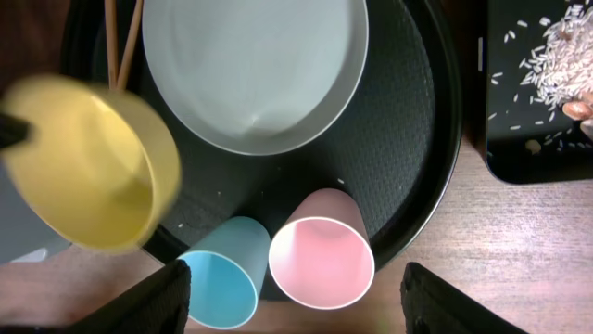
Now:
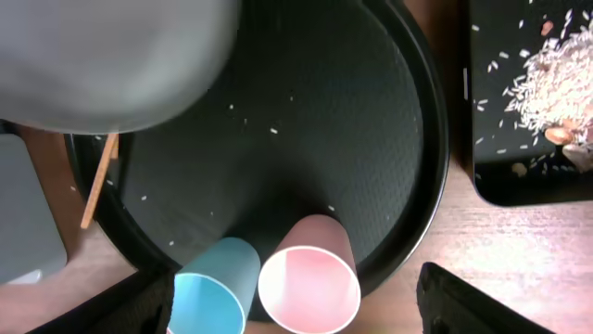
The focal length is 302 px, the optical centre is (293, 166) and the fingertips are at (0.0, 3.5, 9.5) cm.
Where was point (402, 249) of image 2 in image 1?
[410, 228]
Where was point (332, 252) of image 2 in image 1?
[344, 223]
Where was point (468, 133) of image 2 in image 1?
[481, 109]
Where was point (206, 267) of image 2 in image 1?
[216, 246]
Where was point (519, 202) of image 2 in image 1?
[531, 181]
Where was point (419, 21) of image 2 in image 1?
out of view
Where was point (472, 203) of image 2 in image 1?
[482, 182]
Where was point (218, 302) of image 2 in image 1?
[229, 279]
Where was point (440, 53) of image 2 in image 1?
[454, 18]
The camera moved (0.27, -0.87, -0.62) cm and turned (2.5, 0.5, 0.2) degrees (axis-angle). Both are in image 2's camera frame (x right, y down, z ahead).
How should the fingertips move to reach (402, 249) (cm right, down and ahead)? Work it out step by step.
In image 1: (410, 228)
Lens distortion: small
Without the rotation = (410, 228) rotated by (-2.5, -0.5, -0.2) degrees = (408, 241)
Parallax in y = 241 - 249 = -8 px, too small to triangulate
Depth by eye ≈ 27.3 cm
Right of the camera = (x - centre x) · depth / focal length = (402 - 293) · 27.3 / 302 = 9.9 cm
Down from the camera = (y - centre y) · depth / focal length = (249 - 166) · 27.3 / 302 = 7.5 cm
Offset = (right, down, depth) - fingertips = (9.9, 7.5, 27.3) - (0.0, 3.5, 9.5) = (9.9, 4.0, 17.8) cm
If I closed now, would that point be between the fingertips? no
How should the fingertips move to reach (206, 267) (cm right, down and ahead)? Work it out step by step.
In image 1: (216, 246)
Lens distortion: small
Without the rotation = (216, 246) rotated by (-2.5, -0.5, -0.2) degrees = (212, 261)
Parallax in x = 212 - 206 = 6 px, too small to triangulate
Depth by eye ≈ 24.7 cm
Right of the camera = (x - centre x) · depth / focal length = (206 - 293) · 24.7 / 302 = -7.1 cm
Down from the camera = (y - centre y) · depth / focal length = (267 - 166) · 24.7 / 302 = 8.3 cm
Offset = (right, down, depth) - fingertips = (-7.1, 8.3, 24.7) - (0.0, 3.5, 9.5) = (-7.1, 4.8, 15.2) cm
If I closed now, would that point be between the fingertips? no
